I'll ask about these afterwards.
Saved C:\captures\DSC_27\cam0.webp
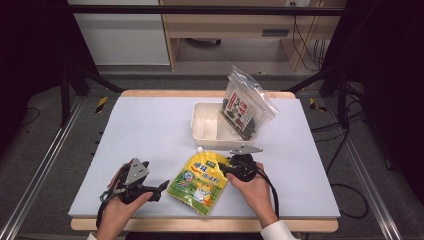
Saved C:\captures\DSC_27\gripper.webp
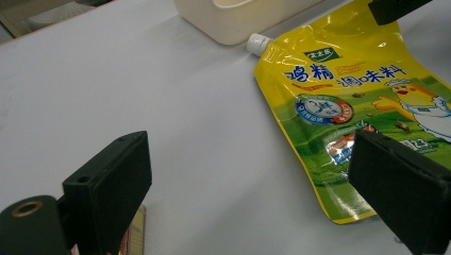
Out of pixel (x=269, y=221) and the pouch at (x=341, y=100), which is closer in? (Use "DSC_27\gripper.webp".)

pixel (x=269, y=221)

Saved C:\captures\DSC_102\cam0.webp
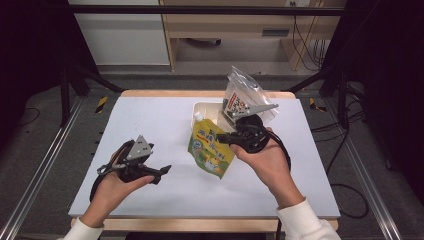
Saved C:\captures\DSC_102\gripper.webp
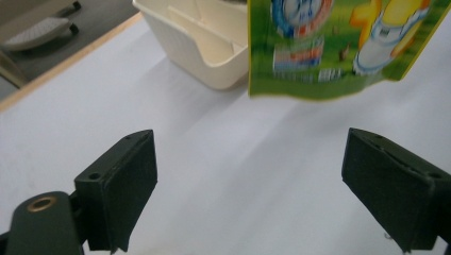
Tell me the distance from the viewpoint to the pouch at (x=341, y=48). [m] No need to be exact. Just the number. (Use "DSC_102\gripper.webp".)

0.17

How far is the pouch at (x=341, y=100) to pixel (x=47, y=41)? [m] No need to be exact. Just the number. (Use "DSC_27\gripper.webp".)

0.38

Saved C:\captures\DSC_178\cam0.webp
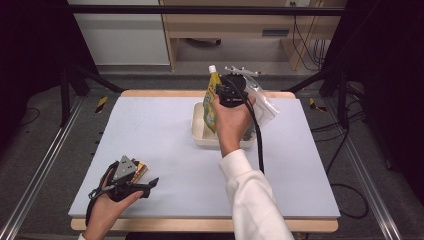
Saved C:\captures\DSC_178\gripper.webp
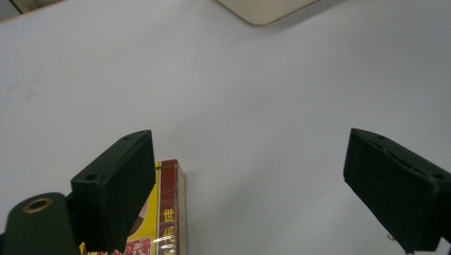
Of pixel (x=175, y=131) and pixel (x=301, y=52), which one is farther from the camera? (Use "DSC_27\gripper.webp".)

pixel (x=301, y=52)

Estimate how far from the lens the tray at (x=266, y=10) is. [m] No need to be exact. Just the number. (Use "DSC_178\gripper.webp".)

0.24

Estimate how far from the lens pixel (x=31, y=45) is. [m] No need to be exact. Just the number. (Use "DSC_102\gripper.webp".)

1.44

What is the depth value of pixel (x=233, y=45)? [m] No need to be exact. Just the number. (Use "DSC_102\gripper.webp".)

0.33

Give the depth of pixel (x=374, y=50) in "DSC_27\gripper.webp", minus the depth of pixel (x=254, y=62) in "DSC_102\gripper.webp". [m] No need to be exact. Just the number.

0.05

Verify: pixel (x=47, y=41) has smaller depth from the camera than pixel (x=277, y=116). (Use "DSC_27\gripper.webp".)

no

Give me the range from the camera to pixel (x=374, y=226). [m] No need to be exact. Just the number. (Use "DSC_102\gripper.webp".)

0.19

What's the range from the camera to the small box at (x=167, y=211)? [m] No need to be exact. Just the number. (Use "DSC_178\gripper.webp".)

0.13

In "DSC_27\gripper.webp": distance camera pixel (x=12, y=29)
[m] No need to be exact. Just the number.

1.06

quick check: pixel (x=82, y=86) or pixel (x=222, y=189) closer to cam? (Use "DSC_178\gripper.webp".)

pixel (x=222, y=189)

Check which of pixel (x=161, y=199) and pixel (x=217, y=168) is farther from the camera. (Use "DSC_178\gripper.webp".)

pixel (x=217, y=168)

